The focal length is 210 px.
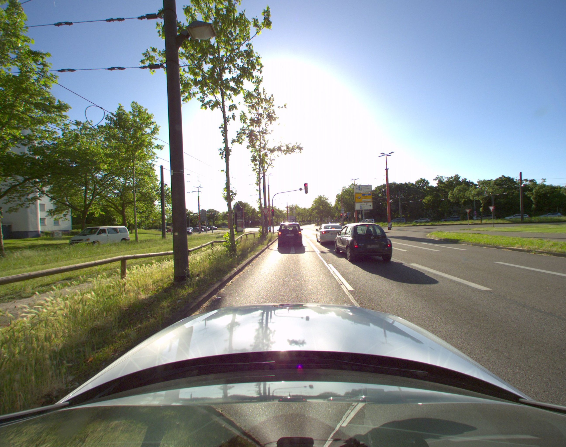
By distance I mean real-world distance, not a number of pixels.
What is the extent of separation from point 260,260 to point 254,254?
1.07 metres

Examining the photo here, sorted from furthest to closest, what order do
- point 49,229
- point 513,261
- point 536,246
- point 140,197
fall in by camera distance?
1. point 49,229
2. point 140,197
3. point 536,246
4. point 513,261

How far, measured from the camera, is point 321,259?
29.0 ft

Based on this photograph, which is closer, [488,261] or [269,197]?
[488,261]

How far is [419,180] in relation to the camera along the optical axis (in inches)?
2871

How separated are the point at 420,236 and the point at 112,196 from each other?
143 feet

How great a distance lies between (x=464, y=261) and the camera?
309 inches

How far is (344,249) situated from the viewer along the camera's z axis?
9.15m

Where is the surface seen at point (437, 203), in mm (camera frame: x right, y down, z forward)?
(47556, -5801, 67105)

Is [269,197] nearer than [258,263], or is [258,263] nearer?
[258,263]

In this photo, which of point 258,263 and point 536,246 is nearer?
point 258,263

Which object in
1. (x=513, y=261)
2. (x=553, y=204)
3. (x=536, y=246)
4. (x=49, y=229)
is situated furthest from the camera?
(x=553, y=204)

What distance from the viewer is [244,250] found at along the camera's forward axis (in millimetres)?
10545

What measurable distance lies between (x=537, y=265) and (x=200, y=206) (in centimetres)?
6031

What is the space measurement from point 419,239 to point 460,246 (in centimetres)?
484

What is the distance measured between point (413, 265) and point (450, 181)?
7566 centimetres

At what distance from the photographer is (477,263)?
7.27 metres

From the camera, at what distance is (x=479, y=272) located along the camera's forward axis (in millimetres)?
6124

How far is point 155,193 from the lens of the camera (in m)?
33.6

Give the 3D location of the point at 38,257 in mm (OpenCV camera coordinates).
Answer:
(-11688, 1635, 9983)

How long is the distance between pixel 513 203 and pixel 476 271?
2902 inches

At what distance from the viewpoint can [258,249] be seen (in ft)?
38.8

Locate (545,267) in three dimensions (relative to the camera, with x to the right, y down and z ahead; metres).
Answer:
(7.82, 1.37, 6.41)
